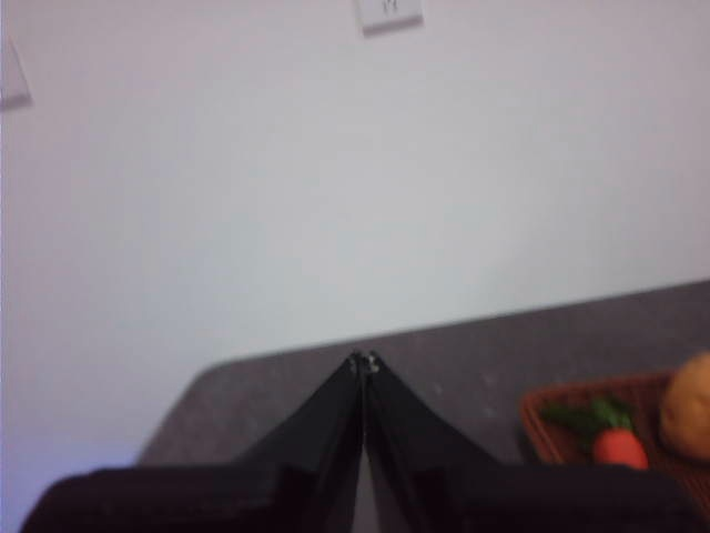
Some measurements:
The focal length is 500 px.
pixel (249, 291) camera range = 83.4 centimetres
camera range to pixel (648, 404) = 47.3 centimetres
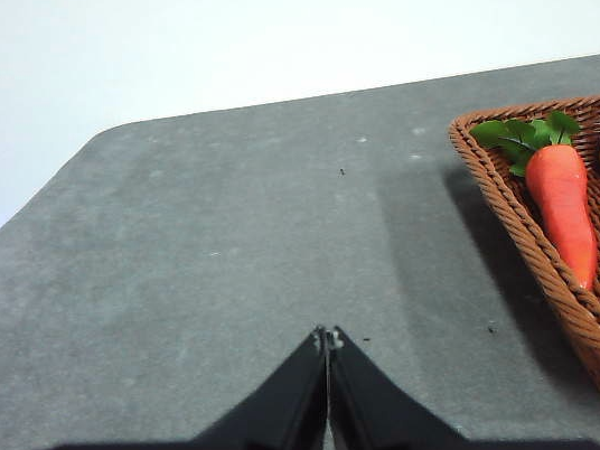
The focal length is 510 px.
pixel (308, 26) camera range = 72.5 centimetres
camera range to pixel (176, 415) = 27.7 centimetres
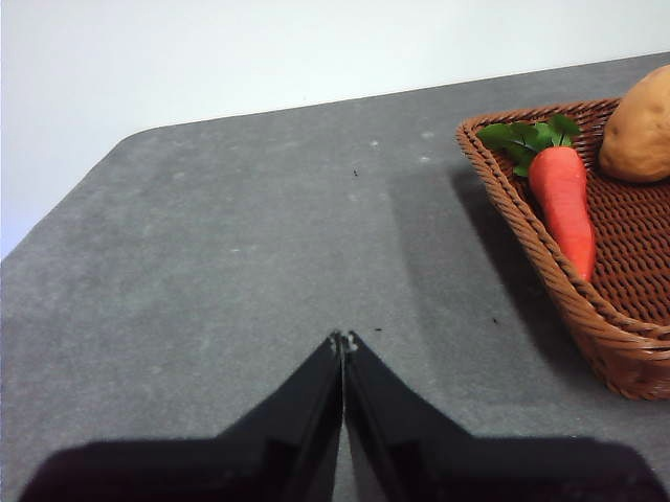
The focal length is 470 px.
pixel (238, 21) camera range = 69.1 centimetres
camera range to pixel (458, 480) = 5.2 centimetres
